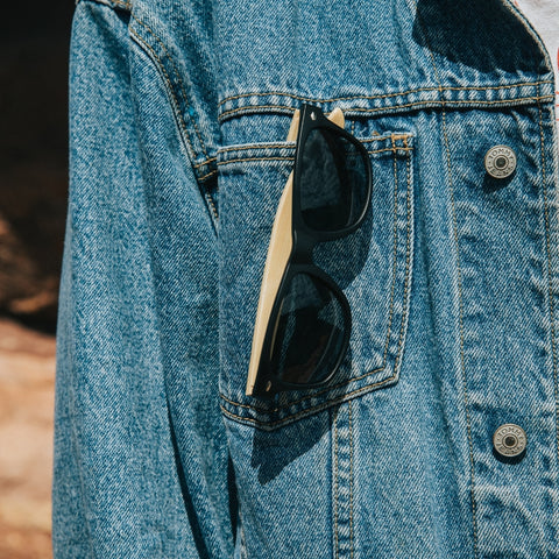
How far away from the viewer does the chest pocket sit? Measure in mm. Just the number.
483

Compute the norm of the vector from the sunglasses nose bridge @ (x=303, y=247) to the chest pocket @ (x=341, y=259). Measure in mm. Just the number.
41

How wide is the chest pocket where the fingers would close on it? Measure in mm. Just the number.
98

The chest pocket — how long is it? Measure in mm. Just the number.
150

